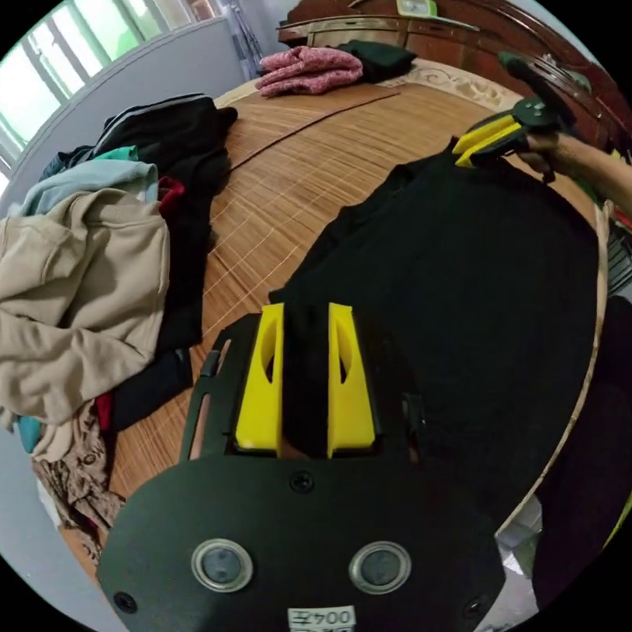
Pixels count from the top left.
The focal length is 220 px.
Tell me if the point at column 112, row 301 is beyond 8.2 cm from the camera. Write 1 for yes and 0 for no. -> 1
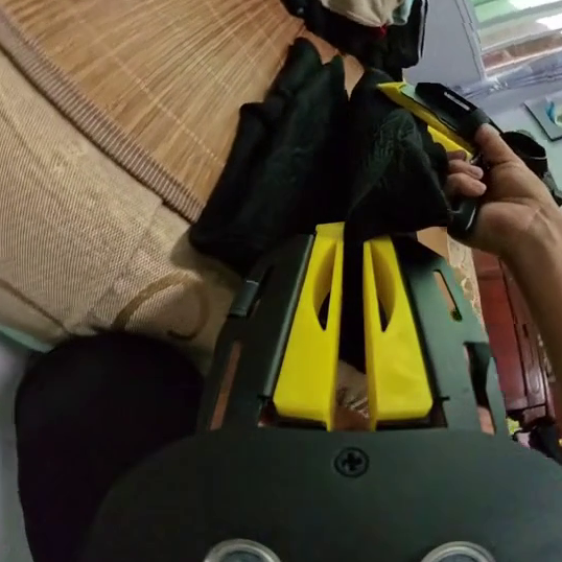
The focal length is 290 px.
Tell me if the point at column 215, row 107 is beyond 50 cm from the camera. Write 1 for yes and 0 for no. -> 0
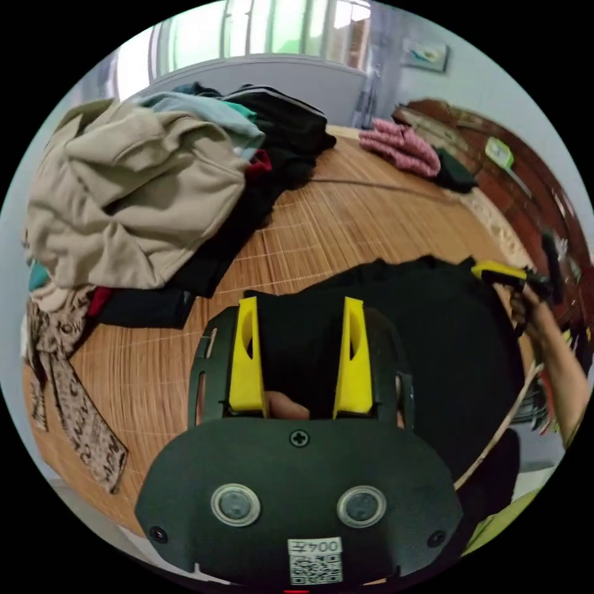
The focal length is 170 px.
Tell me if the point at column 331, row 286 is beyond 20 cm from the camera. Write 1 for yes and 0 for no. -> 1
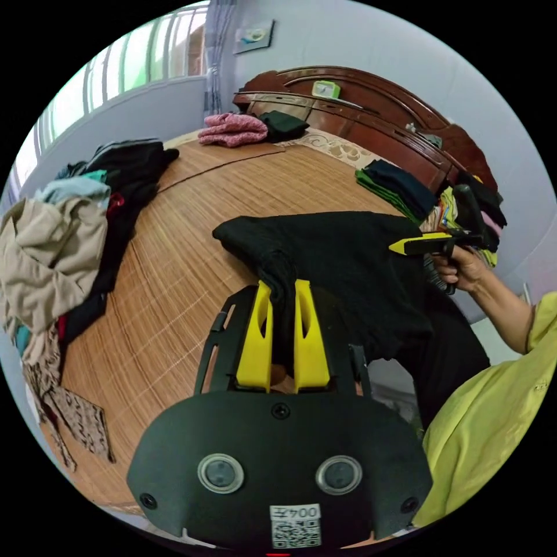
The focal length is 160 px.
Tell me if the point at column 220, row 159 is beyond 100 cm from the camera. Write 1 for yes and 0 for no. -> 0
